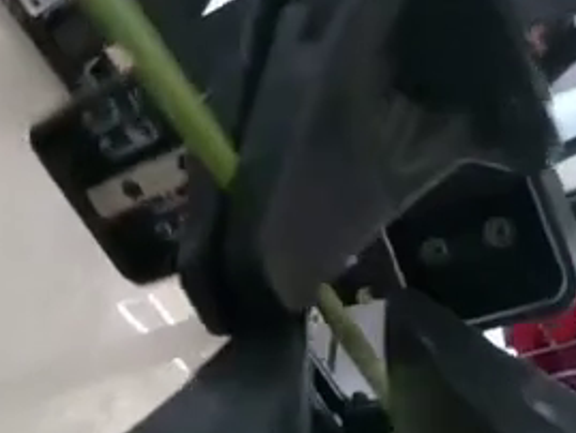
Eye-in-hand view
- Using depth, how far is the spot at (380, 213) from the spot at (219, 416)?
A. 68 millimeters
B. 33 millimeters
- A.
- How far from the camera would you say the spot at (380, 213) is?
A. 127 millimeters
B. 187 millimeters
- A.
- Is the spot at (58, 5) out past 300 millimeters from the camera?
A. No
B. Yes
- B.
